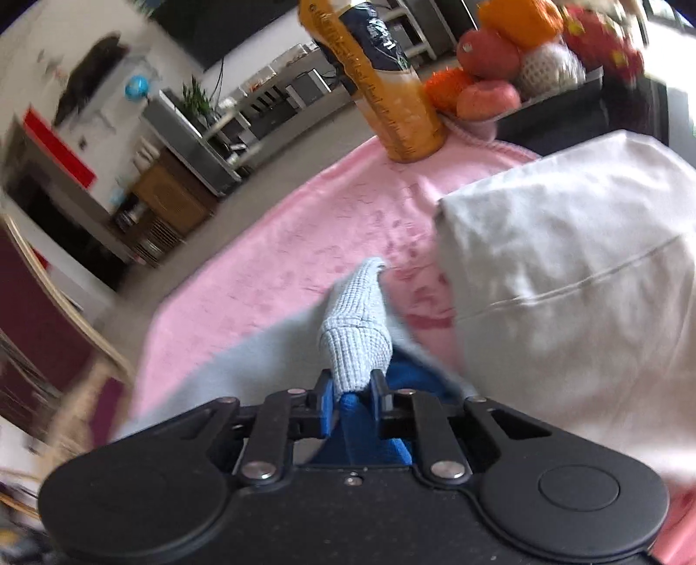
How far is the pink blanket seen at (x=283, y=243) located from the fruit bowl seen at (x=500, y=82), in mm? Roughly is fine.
334 millimetres

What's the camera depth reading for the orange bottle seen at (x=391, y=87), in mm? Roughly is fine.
319 millimetres

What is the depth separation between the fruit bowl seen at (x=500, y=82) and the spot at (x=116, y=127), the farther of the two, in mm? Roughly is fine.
1423 millimetres

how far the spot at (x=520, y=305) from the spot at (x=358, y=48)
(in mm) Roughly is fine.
322 millimetres

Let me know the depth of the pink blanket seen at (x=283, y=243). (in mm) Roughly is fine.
408 millimetres

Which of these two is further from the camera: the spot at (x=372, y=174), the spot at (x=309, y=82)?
the spot at (x=309, y=82)

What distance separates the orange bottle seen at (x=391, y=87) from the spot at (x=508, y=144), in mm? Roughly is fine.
149 millimetres

